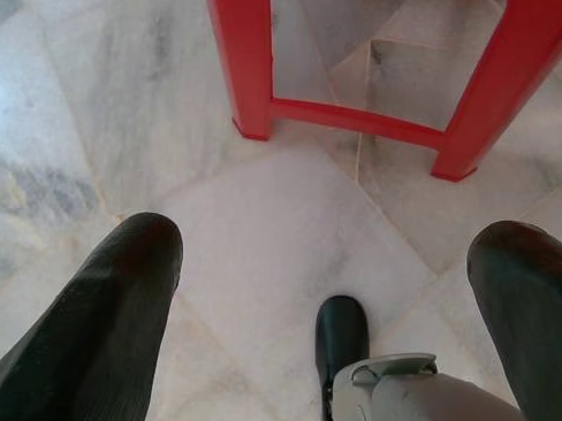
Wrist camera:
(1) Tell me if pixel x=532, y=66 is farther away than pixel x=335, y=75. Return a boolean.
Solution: False
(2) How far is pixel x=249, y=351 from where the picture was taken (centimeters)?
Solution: 62.9
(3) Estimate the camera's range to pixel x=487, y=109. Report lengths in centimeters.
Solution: 42.9
